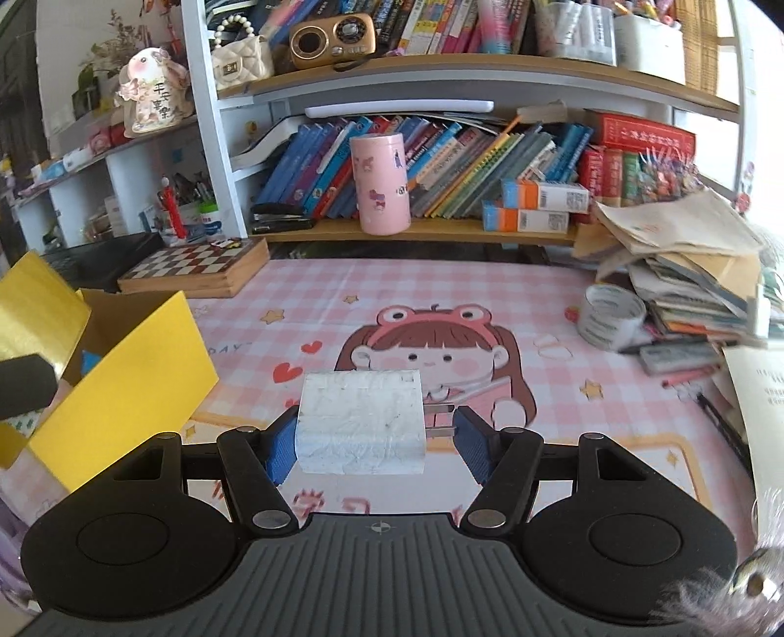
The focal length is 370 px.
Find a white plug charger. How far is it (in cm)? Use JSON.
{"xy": [360, 424], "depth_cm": 11.6}
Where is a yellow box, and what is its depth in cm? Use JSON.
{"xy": [132, 363], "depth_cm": 26.2}
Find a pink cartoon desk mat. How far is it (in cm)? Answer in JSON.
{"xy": [490, 294], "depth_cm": 47.6}
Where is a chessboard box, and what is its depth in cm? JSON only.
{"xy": [195, 266], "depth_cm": 55.2}
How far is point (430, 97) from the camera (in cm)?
57.2
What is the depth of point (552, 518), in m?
0.053
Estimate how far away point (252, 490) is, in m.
0.064
